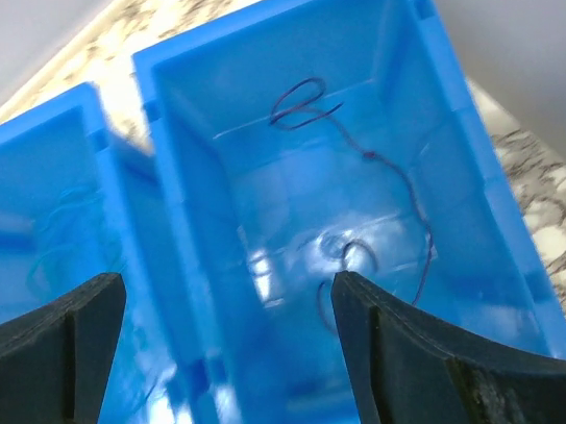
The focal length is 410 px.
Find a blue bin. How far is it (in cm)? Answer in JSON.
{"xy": [268, 202], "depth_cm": 30.5}
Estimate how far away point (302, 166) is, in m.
0.303
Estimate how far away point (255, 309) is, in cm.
27.7
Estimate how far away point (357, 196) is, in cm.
29.2
